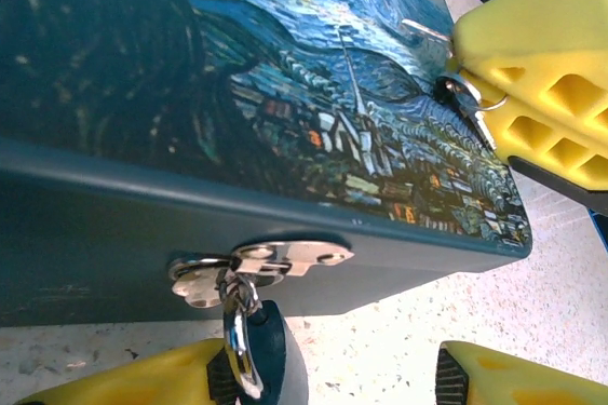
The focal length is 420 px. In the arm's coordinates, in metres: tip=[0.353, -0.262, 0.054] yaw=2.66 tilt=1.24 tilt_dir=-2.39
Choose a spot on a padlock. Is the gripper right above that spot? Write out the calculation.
Padlock: pixel (273, 370)
Going straight down, the gripper lands at: (309, 369)
Offset right in the image ≈ -0.014 m
Offset up in the image ≈ -0.005 m
Image right, in the arm's axes = (cos(yaw), sin(yaw)) = (cos(2.66), sin(2.66)) = (-0.886, 0.463)
Image up, in the arm's axes = (-sin(yaw), cos(yaw)) = (-0.463, -0.886)
Move = offset right × image right + offset up × image up = -0.014 × (-0.886, 0.463) + (-0.005) × (-0.463, -0.886) = (0.015, -0.002) m
Goal = tip + move = (0.353, -0.262) + (0.015, -0.002) = (0.368, -0.264) m
Distance to move = √(0.015² + (-0.002)²) = 0.015 m
Lined up (within 0.02 m)? 0.015 < 0.02, so yes
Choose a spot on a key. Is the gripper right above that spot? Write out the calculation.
Key: pixel (459, 90)
Going straight down, the gripper lands at: (309, 369)
Offset right in the image ≈ 0.006 m
Offset up in the image ≈ 0.062 m
Image right, in the arm's axes = (cos(yaw), sin(yaw)) = (cos(2.66), sin(2.66)) = (-0.886, 0.463)
Image up, in the arm's axes = (-sin(yaw), cos(yaw)) = (-0.463, -0.886)
Move = offset right × image right + offset up × image up = 0.006 × (-0.886, 0.463) + 0.062 × (-0.463, -0.886) = (-0.034, -0.052) m
Goal = tip + move = (0.353, -0.262) + (-0.034, -0.052) = (0.319, -0.314) m
Distance to move = √((-0.034)² + (-0.052)²) = 0.062 m
Lined up (within 0.02 m)? 0.062 ≥ 0.02, so no
